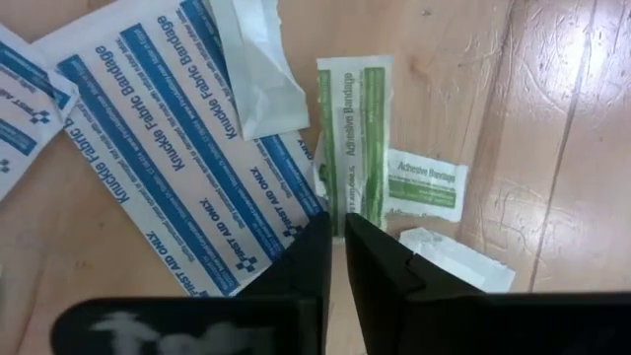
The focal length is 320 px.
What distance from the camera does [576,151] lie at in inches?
5.38

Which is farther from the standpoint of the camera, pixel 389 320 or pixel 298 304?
pixel 389 320

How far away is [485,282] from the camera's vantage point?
127 millimetres

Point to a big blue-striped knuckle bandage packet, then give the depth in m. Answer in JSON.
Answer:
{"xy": [169, 148], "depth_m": 0.090}

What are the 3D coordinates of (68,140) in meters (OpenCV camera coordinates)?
(-0.064, -0.009, 0.083)

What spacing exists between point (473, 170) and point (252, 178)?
8.3cm

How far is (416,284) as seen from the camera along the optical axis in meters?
0.063

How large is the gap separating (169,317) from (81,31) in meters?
0.082

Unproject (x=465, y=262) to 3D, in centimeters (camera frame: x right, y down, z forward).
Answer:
(5.8, 3.3, 12.3)

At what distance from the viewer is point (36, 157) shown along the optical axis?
0.266 ft

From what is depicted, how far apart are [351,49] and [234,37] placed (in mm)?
37

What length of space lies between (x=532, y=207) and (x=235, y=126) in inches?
4.82

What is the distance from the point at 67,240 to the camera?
8.4 centimetres

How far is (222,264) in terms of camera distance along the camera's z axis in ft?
0.315

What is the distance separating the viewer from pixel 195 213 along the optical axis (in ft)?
0.305

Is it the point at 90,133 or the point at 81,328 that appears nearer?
the point at 81,328

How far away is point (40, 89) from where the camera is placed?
0.080 meters

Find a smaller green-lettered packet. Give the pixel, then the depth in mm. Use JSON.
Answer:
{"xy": [425, 184], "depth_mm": 115}

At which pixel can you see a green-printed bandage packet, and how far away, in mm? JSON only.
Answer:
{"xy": [352, 143], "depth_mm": 105}

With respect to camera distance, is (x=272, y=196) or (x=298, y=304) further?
(x=272, y=196)
